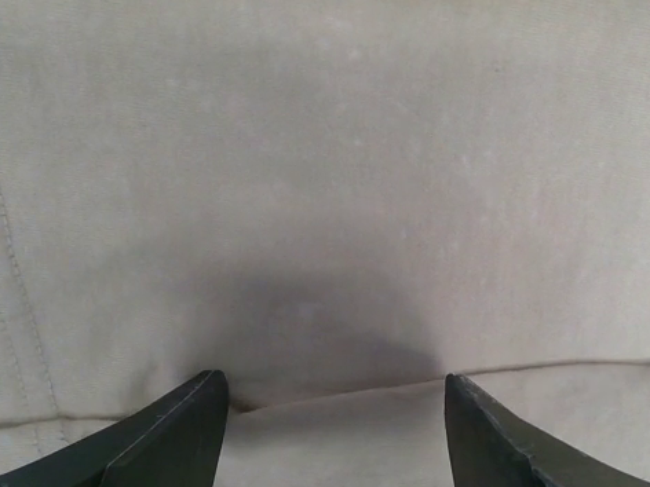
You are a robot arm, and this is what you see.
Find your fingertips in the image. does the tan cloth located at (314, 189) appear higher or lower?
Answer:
higher
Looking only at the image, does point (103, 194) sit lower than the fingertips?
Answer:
nope
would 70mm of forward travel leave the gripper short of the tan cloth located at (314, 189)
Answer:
nope
